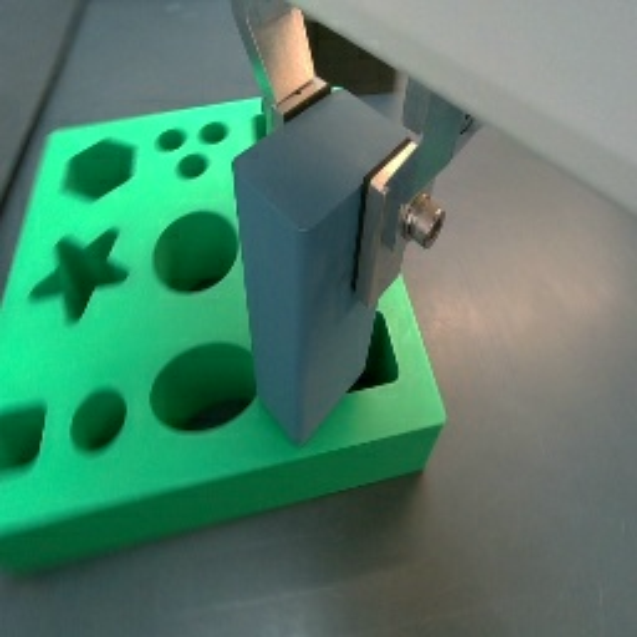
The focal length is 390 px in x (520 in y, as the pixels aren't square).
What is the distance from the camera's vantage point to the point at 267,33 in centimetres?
11.5

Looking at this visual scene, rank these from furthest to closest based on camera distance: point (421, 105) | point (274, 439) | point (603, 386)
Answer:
point (603, 386) → point (274, 439) → point (421, 105)

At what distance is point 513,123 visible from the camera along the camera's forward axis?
0.061 m

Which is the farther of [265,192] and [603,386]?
[603,386]

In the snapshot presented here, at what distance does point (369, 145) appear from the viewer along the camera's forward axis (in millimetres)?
116

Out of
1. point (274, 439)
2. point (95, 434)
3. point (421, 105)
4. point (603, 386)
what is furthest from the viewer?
point (603, 386)

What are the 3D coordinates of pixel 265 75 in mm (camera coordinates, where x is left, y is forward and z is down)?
(14, 118, -56)

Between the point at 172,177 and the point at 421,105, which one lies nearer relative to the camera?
the point at 421,105

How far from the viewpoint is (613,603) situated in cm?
19.7

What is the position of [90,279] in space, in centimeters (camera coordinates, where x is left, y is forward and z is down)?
(14.9, 26.2, -2.1)

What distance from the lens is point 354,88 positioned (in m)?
0.400

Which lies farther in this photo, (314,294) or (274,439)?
(274,439)

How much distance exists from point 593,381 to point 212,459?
242 mm

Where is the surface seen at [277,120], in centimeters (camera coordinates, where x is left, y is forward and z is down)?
(1.1, 12.3, -4.8)

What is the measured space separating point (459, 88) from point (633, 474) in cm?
24.8

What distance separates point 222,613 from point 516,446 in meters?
0.181

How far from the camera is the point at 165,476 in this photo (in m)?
0.178

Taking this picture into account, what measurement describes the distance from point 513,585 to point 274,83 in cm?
21.2

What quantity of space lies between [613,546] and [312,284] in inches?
8.36

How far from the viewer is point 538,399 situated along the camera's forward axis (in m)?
0.247

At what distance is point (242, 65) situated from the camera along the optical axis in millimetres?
435

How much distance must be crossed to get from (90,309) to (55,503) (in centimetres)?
8.3

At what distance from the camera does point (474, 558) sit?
8.12 inches
